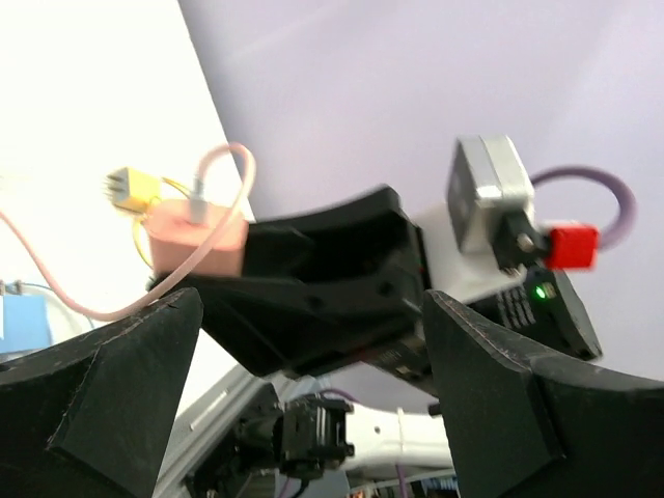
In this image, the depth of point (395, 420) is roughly 18.5 inches.
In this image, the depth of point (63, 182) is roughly 15.5 inches.
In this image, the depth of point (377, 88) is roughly 25.6 inches.
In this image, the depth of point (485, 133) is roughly 24.4 inches.
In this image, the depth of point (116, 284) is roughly 16.4 inches.
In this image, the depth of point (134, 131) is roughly 19.6 inches.
